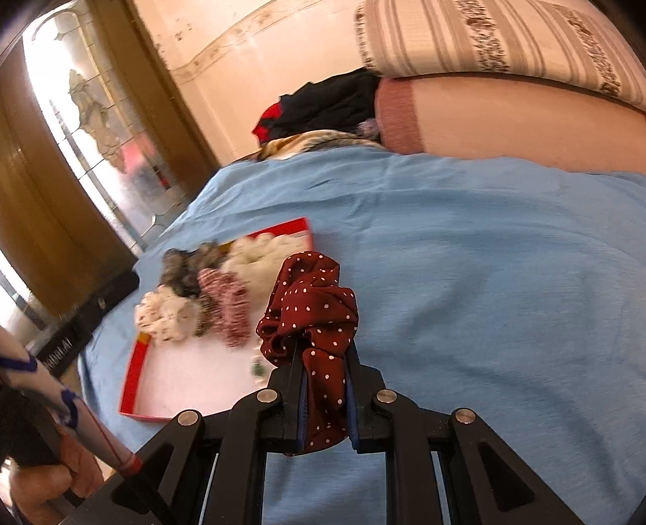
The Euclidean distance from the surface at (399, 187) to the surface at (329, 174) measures 0.169 meters.
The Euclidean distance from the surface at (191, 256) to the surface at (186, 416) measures 0.336 meters.
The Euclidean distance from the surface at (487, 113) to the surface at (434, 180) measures 0.221 meters.
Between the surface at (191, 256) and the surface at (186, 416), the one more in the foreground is the surface at (186, 416).
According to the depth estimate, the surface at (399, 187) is 0.386 meters from the camera.
